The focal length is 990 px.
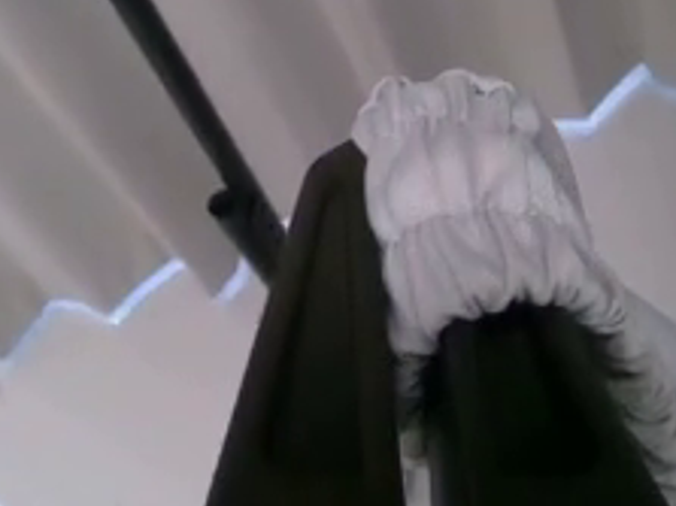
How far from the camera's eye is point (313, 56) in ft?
4.625

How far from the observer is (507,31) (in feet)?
4.769

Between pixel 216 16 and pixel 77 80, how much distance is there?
8.12 inches

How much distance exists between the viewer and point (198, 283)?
1656 mm

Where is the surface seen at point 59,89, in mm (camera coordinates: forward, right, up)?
(1306, -373, 220)

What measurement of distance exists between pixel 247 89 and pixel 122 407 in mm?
548

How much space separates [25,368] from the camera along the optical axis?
66.20 inches

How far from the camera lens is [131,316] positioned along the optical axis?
1.669m

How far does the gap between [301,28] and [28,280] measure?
66.0 cm

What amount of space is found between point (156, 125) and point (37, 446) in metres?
0.562

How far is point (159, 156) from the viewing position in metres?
1.463

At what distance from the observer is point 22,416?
1.628 metres

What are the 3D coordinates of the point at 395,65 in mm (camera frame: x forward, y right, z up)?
(1370, 81, 262)

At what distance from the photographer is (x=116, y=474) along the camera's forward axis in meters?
1.516

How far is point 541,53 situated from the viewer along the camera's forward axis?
1.482 meters

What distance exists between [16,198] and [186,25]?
0.388 m

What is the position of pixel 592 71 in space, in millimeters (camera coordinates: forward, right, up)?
(1537, 395, 284)

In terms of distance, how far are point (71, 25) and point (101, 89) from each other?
10.7 cm
